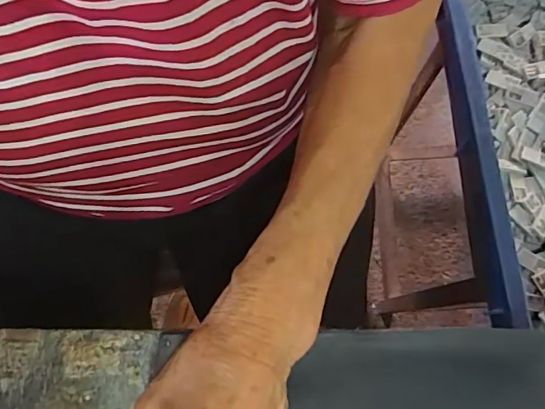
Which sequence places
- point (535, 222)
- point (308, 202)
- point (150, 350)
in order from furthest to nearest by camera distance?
point (535, 222) → point (150, 350) → point (308, 202)

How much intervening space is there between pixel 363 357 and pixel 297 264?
5.7 cm

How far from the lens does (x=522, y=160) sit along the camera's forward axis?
0.433m

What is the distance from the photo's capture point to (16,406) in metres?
0.246

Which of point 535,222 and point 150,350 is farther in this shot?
point 535,222

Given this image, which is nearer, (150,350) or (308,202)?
(308,202)

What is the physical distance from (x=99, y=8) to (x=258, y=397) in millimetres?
172

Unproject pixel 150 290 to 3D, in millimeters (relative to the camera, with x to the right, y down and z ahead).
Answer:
(-118, 83, 453)

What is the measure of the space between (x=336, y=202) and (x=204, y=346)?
0.092 m

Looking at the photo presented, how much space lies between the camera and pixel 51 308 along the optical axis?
43.8 cm

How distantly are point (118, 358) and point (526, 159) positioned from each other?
0.375 meters

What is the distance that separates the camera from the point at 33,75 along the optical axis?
0.719 feet

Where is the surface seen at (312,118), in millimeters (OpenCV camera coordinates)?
(20, -45, 256)

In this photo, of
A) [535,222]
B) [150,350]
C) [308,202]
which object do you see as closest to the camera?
[308,202]

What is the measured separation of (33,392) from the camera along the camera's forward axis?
0.248 meters

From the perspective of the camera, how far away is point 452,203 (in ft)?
3.158

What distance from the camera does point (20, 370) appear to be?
0.820ft

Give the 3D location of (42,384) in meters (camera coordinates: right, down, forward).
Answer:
(-0.123, 0.097, 0.249)

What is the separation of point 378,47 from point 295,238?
0.107 metres

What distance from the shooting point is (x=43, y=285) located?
437mm

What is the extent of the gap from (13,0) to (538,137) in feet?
1.372

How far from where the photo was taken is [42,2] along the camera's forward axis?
192 mm
